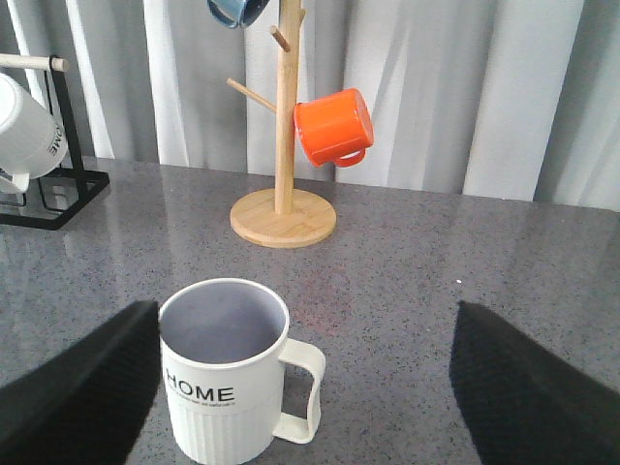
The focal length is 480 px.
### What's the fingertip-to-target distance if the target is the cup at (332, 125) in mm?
About 412 mm.

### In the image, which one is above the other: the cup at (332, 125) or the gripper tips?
The cup at (332, 125).

